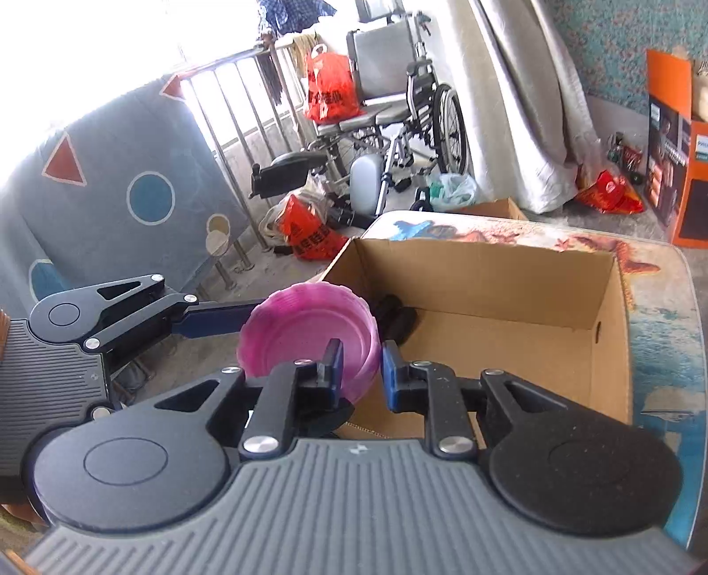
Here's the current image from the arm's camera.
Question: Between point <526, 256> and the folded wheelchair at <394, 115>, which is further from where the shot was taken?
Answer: The folded wheelchair at <394, 115>

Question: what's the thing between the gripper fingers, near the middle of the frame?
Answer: a pink bowl with a scalloped rim

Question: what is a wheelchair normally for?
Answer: It's for moving around while seated, for someone who has trouble walking.

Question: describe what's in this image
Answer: A gripper holds a pink scalloped bowl by an open cardboard box on a table with a beach-themed top, with a wheelchair, red bags and a grey curtain in the background.

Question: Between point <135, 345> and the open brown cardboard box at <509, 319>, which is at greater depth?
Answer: The open brown cardboard box at <509, 319>

